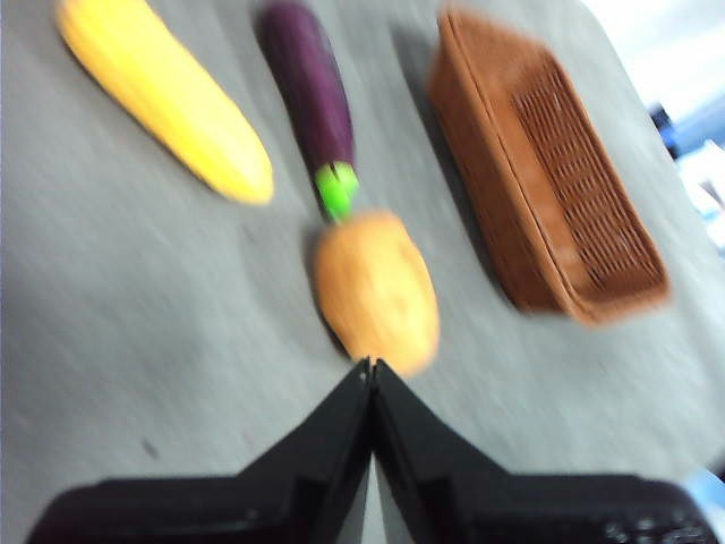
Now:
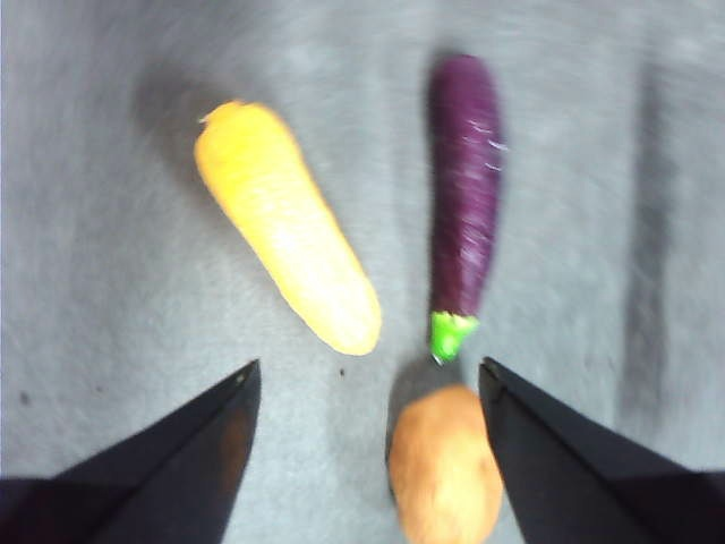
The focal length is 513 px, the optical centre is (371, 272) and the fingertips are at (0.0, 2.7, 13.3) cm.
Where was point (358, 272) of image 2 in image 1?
[244, 121]
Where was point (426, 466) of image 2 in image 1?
[356, 266]
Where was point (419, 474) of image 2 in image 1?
[352, 277]
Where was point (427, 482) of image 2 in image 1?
[362, 276]
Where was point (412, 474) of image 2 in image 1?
[346, 283]
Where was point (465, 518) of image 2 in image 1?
[406, 292]
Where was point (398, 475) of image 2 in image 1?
[333, 303]
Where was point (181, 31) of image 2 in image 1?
out of view
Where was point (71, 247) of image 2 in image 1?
out of view
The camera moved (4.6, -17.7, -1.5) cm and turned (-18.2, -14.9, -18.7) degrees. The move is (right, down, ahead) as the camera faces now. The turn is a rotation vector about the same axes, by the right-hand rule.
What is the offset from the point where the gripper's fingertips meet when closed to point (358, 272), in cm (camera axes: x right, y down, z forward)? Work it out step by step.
Same point in image 1: (244, 121)
Lens distortion: small
Corrected for the turn = (244, 121) rotated by (18.2, 14.9, 18.7) degrees = (461, -92)
Shift in y = -92 − 272 = -364 px
Pixels from centre = -92 − 272 = -364 px
Depth = (focal length × move down − pixels from centre × move ahead) ÷ shift = (513 × (-17.7) − (-364) × (-1.5)) ÷ (-364) = (-9080.1 − 546) ÷ (-364) = -9626.1 ÷ (-364) = 26.4 cm
Right of the camera = (x − centre x) × depth ÷ focal length = (358 − 371) × 26.4 ÷ 513 = -0.7 cm
Down from the camera = (y − centre y) × depth ÷ focal length = (272 − 272) × 26.4 ÷ 513 = 0.0 cm
From the fingertips = (right, down, depth) − fingertips = (-0.7, 0.0, 26.4) − (0.0, 2.7, 13.3) = (-0.7, -2.7, 13.1) cm
Between the fingers? no
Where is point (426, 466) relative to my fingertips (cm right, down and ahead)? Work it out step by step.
Same point in image 1: (356, 266)
Lens distortion: small
Corrected for the turn = (356, 266) rotated by (18.2, 14.9, 18.7) degrees = (525, 114)
Shift in y = 114 − 466 = -352 px
Pixels from centre = 114 − 272 = -158 px
Depth = (focal length × move down − pixels from centre × move ahead) ÷ shift = (513 × (-17.7) − (-158) × (-1.5)) ÷ (-352) = (-9080.1 − 237) ÷ (-352) = -9317.1 ÷ (-352) = 26.5 cm
Right of the camera = (x − centre x) × depth ÷ focal length = (426 − 371) × 26.5 ÷ 513 = 2.8 cm
Down from the camera = (y − centre y) × depth ÷ focal length = (466 − 272) × 26.5 ÷ 513 = 10.0 cm
From the fingertips = (right, down, depth) − fingertips = (2.8, 10.0, 26.5) − (0.0, 2.7, 13.3) = (2.8, 7.3, 13.2) cm
Between the fingers? no
